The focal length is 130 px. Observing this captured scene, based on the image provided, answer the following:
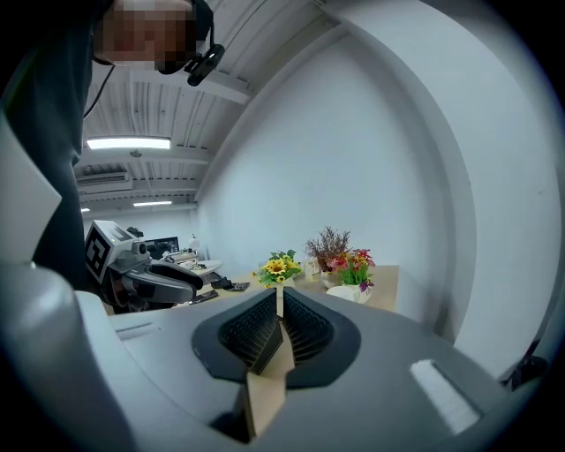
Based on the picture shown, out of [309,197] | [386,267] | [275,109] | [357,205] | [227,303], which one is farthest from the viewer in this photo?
[275,109]

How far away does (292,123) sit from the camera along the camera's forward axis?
1063 millimetres

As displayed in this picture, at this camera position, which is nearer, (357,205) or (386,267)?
(386,267)

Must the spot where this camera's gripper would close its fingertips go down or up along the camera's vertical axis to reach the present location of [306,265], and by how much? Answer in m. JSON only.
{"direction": "down", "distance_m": 0.114}

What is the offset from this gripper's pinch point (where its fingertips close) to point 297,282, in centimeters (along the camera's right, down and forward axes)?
(9.4, 27.6, 60.3)

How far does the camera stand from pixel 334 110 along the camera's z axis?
777 mm

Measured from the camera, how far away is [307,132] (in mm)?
967

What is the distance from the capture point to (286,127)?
3.668 ft

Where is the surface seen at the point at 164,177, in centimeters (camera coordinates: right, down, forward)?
(-352.5, -141.1, 312.7)

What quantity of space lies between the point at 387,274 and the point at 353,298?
0.385 m

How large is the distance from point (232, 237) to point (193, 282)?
2.060 meters

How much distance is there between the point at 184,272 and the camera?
18.8 cm

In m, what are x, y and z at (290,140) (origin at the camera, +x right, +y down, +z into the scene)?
(0.086, -0.759, 1.101)

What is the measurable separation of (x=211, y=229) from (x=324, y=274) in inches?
120.73

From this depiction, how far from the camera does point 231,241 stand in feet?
7.134

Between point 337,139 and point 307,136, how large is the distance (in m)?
0.276

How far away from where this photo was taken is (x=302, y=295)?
0.088 metres

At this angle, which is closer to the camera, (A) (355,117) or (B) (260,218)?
(A) (355,117)

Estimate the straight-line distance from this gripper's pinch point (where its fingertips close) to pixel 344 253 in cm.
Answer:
45.2

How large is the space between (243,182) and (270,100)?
1.103 meters

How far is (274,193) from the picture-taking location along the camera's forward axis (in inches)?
52.01

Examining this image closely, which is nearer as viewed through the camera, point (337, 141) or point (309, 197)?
point (337, 141)

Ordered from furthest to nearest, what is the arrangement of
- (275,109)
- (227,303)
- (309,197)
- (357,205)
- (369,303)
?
1. (275,109)
2. (309,197)
3. (357,205)
4. (369,303)
5. (227,303)

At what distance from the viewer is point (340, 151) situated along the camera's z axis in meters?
0.804

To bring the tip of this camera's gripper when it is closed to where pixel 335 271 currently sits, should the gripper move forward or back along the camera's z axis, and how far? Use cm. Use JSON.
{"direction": "forward", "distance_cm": 33.3}

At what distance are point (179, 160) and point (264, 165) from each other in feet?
7.055

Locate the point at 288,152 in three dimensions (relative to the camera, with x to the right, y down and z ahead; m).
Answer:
(0.062, -0.660, 1.141)
